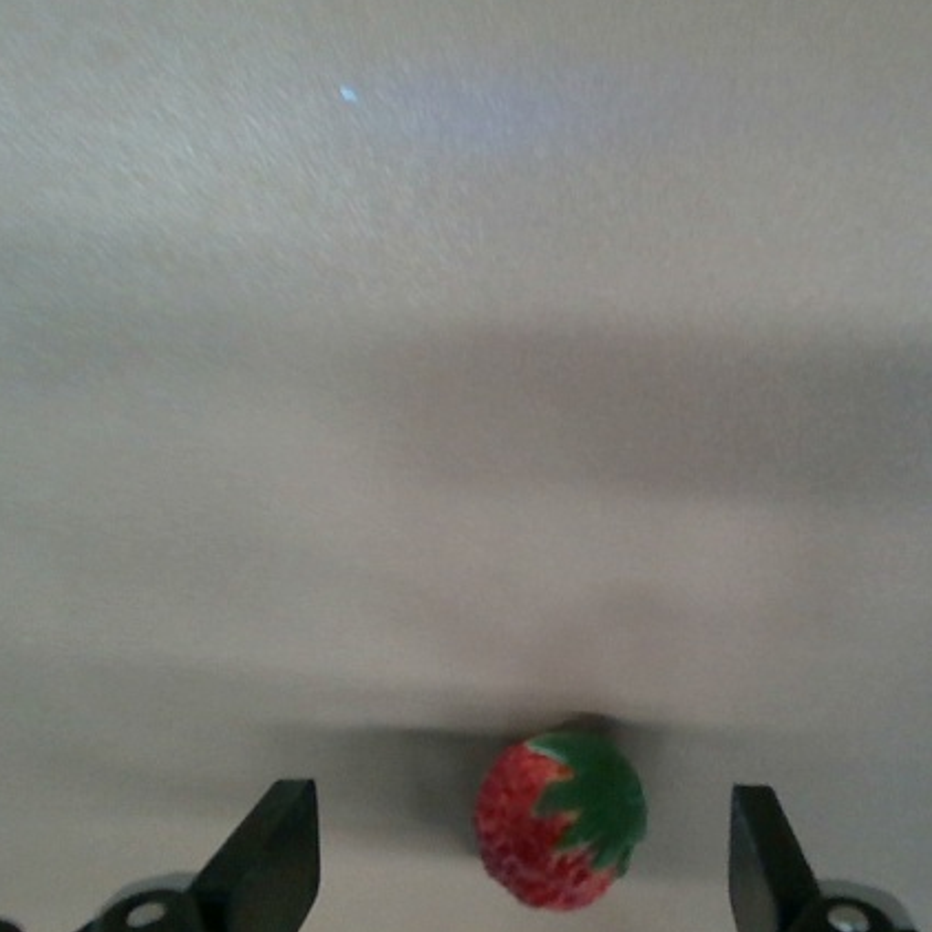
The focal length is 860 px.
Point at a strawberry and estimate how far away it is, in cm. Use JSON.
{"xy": [559, 820], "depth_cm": 14.9}
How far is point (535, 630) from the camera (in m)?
0.17
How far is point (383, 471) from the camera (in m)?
0.16
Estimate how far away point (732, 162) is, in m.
0.15
